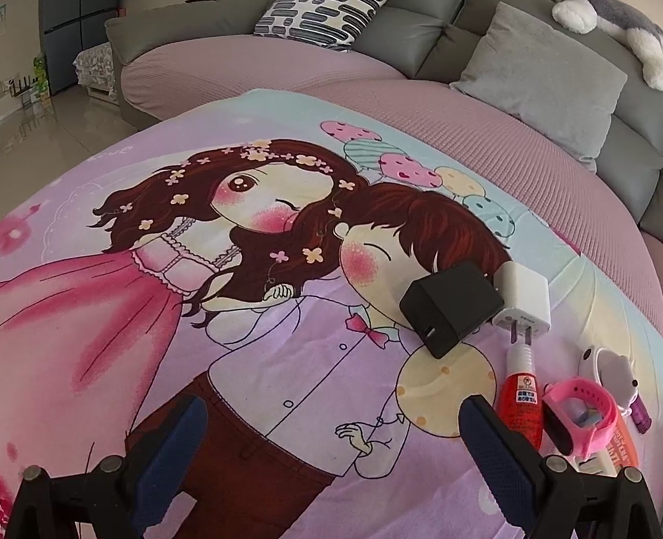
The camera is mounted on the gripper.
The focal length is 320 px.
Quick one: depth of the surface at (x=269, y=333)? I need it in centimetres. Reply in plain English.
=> The distance from the camera to the surface at (x=269, y=333) is 16.2 centimetres.
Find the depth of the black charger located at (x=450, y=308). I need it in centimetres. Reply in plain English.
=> Along the camera's viewing axis, the black charger located at (x=450, y=308) is 16.1 centimetres out.
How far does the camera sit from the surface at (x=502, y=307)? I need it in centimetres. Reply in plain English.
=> The surface at (x=502, y=307) has a depth from the camera of 17.9 centimetres.
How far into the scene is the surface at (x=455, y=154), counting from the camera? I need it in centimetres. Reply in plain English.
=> The distance from the camera to the surface at (x=455, y=154) is 37.8 centimetres.
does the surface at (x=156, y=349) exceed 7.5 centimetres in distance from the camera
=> yes
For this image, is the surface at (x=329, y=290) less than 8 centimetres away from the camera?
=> no
